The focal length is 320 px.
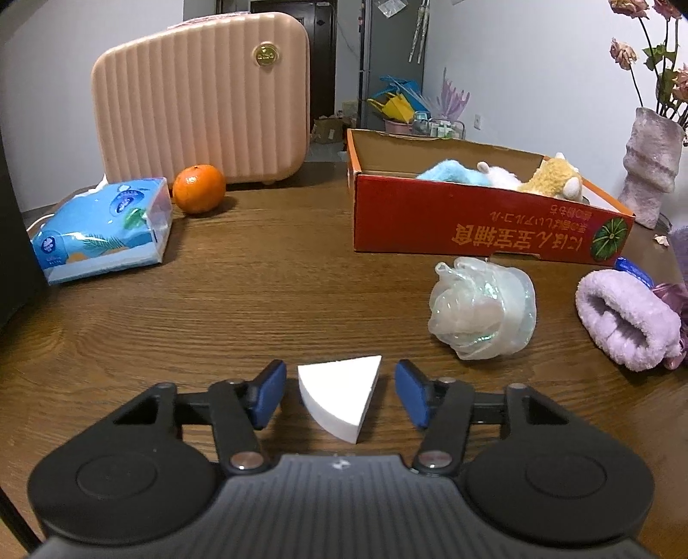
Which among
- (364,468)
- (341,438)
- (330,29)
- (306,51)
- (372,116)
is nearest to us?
(364,468)

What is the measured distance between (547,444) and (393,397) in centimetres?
11.1

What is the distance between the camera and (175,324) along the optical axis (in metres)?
0.199

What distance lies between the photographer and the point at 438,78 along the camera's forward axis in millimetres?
2042

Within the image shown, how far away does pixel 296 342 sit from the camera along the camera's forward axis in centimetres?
19.4

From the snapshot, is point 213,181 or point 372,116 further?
point 372,116

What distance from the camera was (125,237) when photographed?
0.732ft

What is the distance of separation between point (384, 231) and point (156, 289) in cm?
19.4

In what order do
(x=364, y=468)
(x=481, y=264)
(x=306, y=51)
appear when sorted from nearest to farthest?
(x=364, y=468), (x=481, y=264), (x=306, y=51)

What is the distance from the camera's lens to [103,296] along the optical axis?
0.718ft

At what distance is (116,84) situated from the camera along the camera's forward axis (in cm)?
27.3

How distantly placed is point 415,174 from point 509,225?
226 mm

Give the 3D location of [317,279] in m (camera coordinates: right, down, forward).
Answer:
(-0.019, -0.007, 0.245)

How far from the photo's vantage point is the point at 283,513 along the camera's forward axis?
4.4 cm

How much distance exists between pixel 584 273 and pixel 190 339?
36.3 cm

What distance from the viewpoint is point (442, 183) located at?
0.762ft

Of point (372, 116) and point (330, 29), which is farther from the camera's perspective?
point (330, 29)

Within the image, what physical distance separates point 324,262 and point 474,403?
0.191m

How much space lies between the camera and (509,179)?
1.012 feet

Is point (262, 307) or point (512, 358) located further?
point (262, 307)

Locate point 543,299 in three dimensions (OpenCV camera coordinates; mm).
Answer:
(168, 10, 231)

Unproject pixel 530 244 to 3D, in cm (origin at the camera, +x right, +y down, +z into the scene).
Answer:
(17.9, -4.1, 26.8)

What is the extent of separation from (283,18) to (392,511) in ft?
1.370
